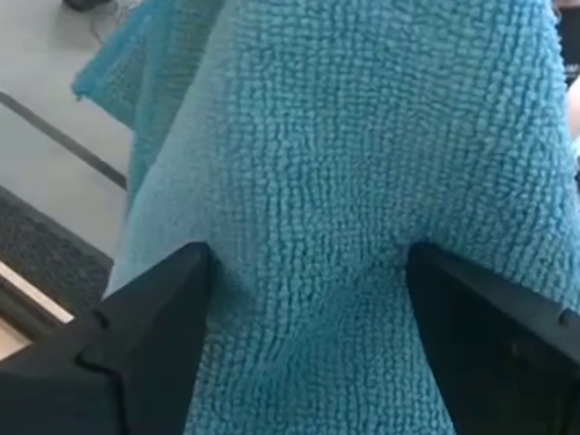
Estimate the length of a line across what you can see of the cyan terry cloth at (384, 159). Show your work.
Physical span ≈ 8.7 cm
Endpoints: (133, 186), (567, 140)
Apparent span = sqrt((567 - 133)^2 + (186 - 140)^2) = 436 px
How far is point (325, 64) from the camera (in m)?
0.094
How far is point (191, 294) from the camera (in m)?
0.089
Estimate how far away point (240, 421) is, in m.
0.109
